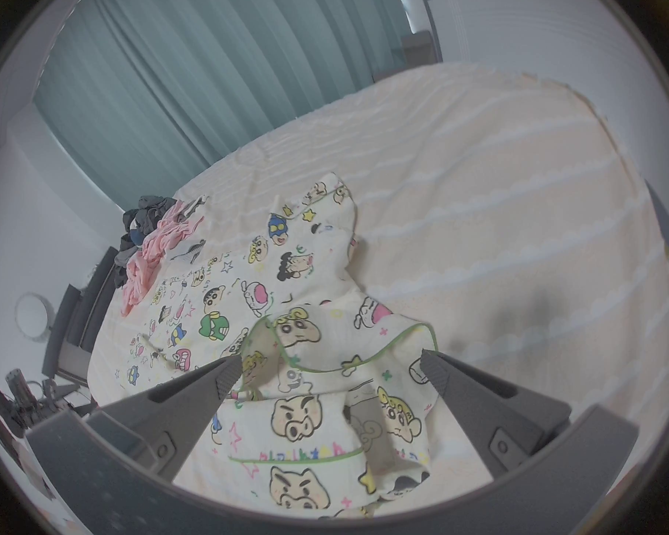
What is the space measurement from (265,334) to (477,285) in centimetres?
21.6

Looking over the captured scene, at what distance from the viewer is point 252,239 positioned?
1.108 ft

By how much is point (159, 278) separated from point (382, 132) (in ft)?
2.386

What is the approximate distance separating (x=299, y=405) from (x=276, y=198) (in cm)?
30.1

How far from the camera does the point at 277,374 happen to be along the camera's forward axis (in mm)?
190

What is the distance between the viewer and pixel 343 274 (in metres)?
0.186

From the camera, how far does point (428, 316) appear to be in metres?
0.167

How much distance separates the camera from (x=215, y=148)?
1.196 meters

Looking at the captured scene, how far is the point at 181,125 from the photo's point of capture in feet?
3.099

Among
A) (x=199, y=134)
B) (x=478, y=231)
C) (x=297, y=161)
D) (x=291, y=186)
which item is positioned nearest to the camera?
(x=478, y=231)

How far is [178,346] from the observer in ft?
0.802

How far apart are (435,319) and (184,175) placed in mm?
2033

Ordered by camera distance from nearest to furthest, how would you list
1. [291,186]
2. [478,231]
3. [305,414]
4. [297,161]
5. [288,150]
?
[305,414] → [478,231] → [291,186] → [297,161] → [288,150]

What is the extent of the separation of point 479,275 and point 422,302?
2.49 inches

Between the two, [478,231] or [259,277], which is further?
[259,277]

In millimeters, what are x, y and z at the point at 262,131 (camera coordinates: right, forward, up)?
(-515, 1135, 982)

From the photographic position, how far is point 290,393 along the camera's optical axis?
17.3cm

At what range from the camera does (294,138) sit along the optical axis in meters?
0.618

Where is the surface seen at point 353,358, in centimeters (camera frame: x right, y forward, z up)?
(1.6, 14.6, -7.3)

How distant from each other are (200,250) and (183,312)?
0.179 metres

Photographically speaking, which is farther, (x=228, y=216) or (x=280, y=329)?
(x=228, y=216)

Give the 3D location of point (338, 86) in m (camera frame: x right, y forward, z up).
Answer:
(0.035, 0.939, 1.167)

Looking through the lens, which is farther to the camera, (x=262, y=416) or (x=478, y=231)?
(x=478, y=231)
